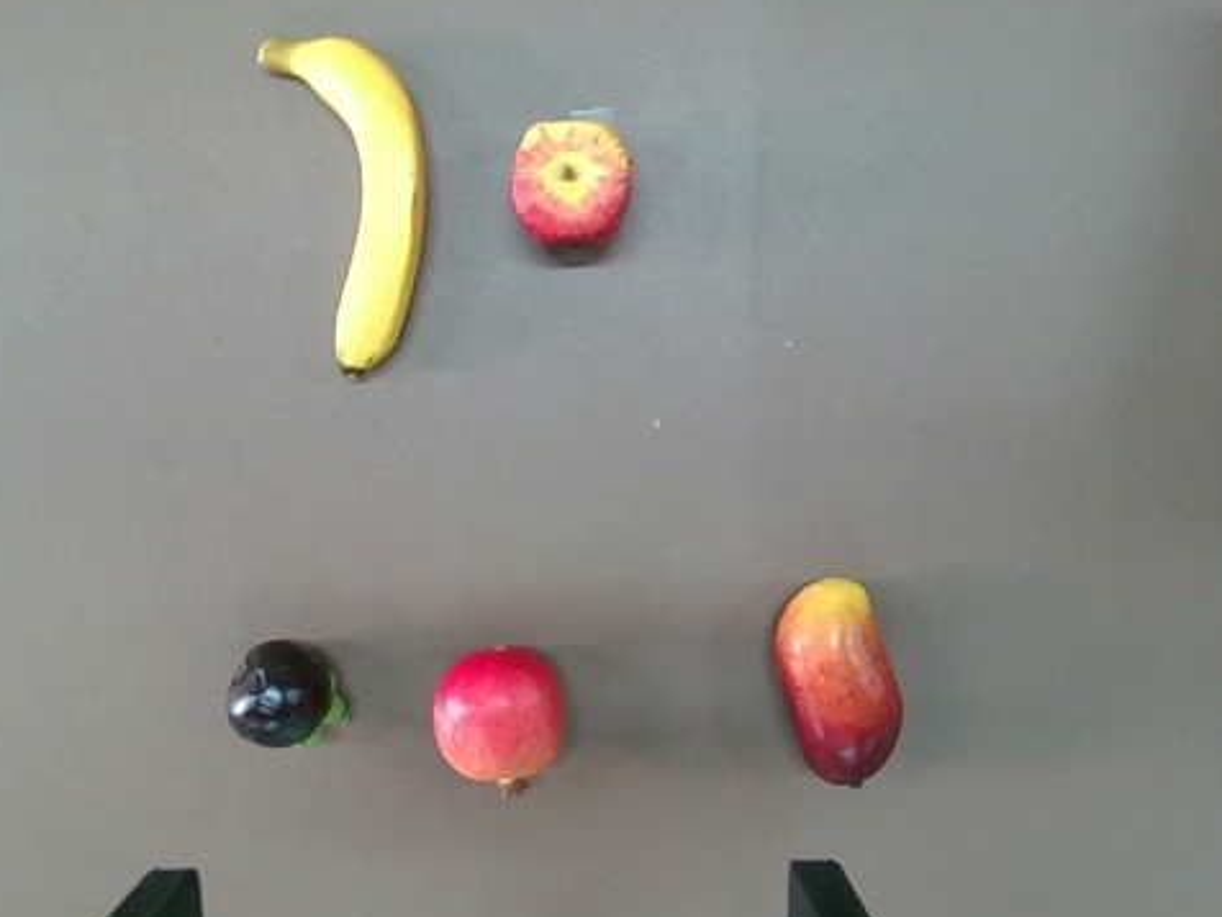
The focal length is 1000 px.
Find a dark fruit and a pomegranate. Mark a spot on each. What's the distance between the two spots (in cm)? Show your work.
Dark fruit: at (281, 694), depth: about 56.8 cm
Pomegranate: at (501, 715), depth: about 55.4 cm
Offset in the image plane: about 12.7 cm
Depth offset = 56.8 - 55.4 = 1.4 cm
Total distance = sqrt(offset in the image plane^2 + depth offset^2) = sqrt(12.7^2 + 1.4^2) = 12.8 cm
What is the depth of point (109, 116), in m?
0.573
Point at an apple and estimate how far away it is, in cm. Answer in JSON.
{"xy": [573, 183], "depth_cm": 51.3}
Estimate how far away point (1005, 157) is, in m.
0.558
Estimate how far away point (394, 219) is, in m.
0.543
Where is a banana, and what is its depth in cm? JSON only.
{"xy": [373, 193], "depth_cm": 54.3}
